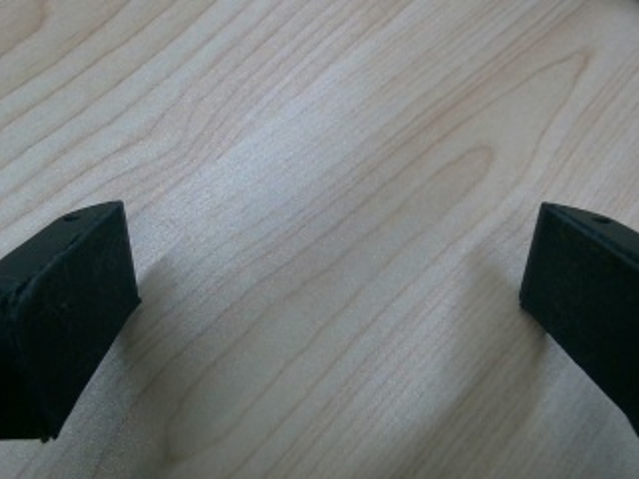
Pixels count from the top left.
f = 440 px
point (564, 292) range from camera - 0.077 metres
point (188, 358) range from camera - 0.091 metres
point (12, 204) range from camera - 0.102 metres
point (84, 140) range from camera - 0.110 metres
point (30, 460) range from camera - 0.081 metres
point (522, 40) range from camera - 0.131 metres
